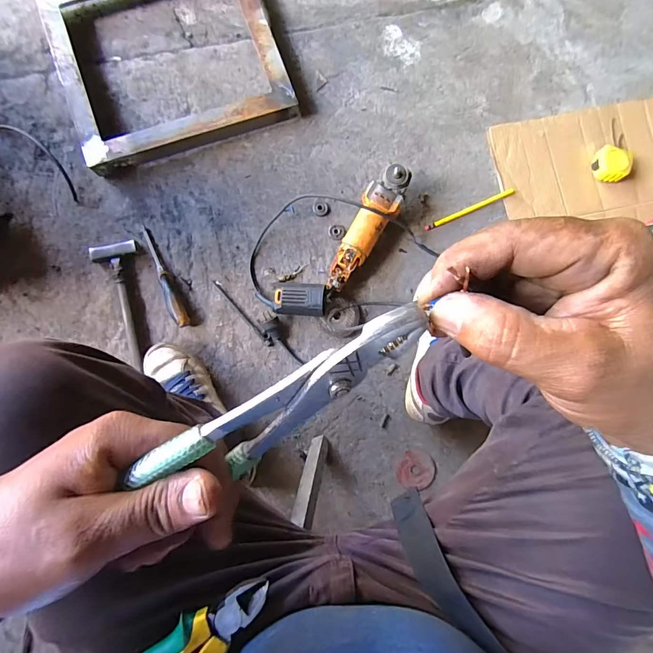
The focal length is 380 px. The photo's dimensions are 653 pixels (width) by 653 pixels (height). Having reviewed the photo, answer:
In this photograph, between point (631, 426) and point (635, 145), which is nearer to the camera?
point (631, 426)

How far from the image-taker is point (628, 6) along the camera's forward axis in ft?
2.654

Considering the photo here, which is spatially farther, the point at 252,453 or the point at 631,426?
the point at 252,453

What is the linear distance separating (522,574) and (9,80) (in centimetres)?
110.5

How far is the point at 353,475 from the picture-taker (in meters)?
0.718

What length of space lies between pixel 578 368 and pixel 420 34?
2.962 ft

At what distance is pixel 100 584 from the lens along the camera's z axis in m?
0.261

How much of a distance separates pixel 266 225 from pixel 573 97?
70.5 cm

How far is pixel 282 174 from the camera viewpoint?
2.430 ft

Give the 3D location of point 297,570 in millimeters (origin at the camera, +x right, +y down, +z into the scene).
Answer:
(-23, 198, 317)

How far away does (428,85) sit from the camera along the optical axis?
2.519 feet

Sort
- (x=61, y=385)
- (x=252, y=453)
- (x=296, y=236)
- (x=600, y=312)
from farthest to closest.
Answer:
(x=296, y=236)
(x=61, y=385)
(x=252, y=453)
(x=600, y=312)

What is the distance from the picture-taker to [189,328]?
72.0cm

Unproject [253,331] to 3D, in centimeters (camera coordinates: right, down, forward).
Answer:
(-13.8, 0.7, 72.8)

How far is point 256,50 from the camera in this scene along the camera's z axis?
73.7 cm

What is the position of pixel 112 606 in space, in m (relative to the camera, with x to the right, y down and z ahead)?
(-0.142, 0.187, 0.264)

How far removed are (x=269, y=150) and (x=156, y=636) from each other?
0.732 metres

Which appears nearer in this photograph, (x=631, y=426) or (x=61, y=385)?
(x=631, y=426)

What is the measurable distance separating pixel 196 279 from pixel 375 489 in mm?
515

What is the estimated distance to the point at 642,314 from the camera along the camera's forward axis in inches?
5.32

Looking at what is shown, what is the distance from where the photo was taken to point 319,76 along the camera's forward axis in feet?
2.495

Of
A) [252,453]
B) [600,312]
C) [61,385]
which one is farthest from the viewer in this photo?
[61,385]

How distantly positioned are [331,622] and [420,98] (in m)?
0.858
